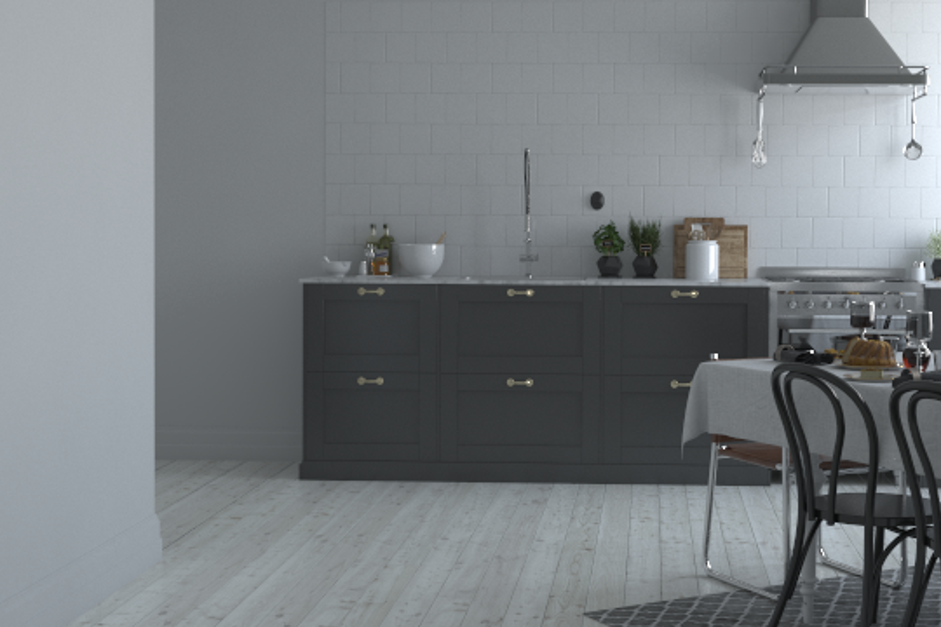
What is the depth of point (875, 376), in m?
4.825
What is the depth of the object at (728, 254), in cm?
835.9
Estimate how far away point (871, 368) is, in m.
5.222
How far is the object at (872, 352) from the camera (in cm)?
522.4
